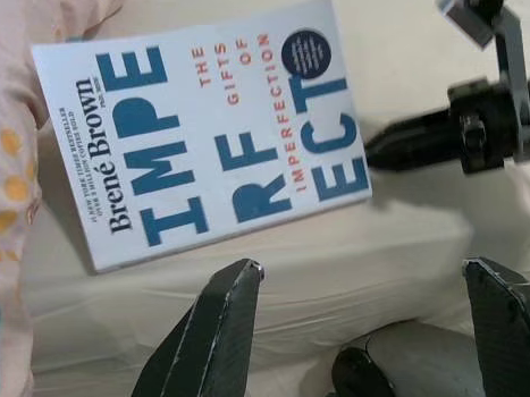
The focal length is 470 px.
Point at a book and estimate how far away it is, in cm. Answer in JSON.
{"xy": [203, 134], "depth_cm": 31.9}
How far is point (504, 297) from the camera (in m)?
0.09
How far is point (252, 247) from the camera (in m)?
0.31
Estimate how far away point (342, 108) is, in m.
0.34
